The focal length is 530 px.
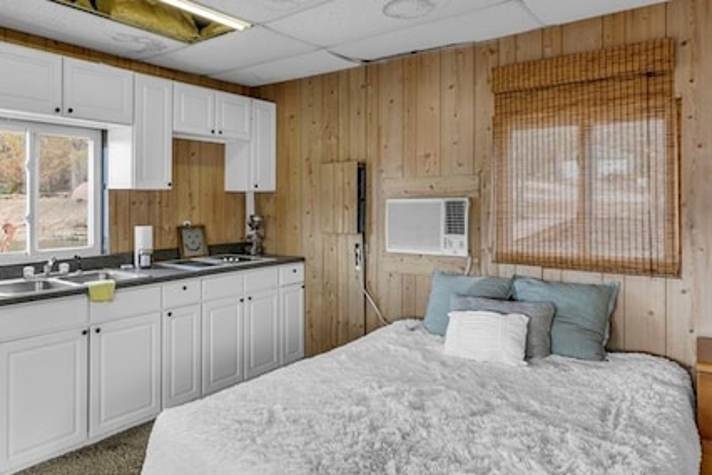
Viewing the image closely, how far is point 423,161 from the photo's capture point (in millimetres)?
3776

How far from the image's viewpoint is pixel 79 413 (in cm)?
287

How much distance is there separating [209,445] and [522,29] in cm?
285

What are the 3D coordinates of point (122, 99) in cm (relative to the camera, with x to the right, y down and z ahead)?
(-153, -90, 328)

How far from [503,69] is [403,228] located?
4.08ft

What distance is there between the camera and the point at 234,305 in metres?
3.79

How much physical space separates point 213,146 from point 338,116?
42.9 inches

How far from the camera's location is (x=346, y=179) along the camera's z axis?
13.3 feet

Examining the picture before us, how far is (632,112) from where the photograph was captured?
303 centimetres

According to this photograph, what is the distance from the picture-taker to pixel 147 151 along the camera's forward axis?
137 inches

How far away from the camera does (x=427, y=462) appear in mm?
1797

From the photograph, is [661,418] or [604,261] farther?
[604,261]

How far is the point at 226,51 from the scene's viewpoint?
3.44 m

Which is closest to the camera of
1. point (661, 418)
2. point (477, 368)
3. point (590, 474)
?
point (590, 474)

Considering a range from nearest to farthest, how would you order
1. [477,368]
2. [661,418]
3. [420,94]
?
1. [661,418]
2. [477,368]
3. [420,94]

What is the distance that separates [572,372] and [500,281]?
0.72 m

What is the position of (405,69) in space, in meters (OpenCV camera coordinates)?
(0.35, -1.23, 3.82)

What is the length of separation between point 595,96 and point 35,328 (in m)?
3.31

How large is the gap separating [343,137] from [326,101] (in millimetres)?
346

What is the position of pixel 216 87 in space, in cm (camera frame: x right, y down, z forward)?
(-118, -126, 429)

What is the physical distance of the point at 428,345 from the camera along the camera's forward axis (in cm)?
307

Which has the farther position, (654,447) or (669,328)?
(669,328)

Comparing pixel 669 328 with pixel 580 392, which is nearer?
pixel 580 392
